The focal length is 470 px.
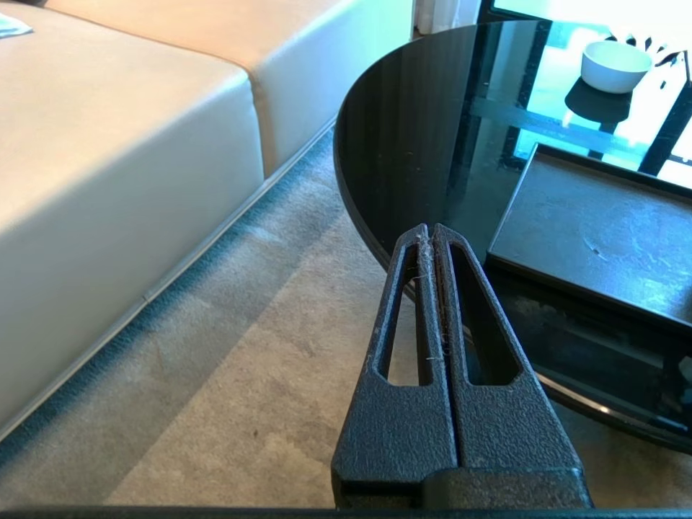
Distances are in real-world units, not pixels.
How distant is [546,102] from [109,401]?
0.924 m

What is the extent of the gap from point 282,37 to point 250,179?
29.9 cm

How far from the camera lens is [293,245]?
115.0 centimetres

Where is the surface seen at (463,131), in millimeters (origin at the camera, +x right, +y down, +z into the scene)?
(175, -190, 688)

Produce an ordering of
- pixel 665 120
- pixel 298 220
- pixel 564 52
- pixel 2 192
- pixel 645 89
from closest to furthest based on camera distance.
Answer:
pixel 2 192 < pixel 665 120 < pixel 645 89 < pixel 564 52 < pixel 298 220

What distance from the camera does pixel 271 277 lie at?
1085 millimetres

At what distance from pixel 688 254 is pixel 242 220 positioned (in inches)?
38.27

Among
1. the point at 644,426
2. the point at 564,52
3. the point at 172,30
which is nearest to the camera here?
the point at 644,426

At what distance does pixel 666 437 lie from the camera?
0.363 metres

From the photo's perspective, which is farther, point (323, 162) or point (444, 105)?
point (323, 162)

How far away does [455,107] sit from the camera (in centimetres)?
73.8

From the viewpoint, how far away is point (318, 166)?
135.7cm

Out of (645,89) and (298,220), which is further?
(298,220)

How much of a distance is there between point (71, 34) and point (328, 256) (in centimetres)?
66.7

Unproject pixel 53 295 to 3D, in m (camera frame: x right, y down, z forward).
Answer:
(-0.398, 0.050, 0.679)

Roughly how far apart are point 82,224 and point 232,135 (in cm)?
34.3

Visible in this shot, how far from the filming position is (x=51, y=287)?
671 mm

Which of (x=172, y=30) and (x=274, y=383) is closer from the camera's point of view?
(x=274, y=383)

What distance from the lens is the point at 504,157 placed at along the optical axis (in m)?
0.645

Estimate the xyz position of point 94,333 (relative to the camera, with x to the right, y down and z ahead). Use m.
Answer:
(-0.397, 0.118, 0.781)

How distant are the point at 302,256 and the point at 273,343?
0.241 meters

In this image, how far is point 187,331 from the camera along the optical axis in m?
0.989

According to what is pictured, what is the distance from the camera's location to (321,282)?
3.500 ft
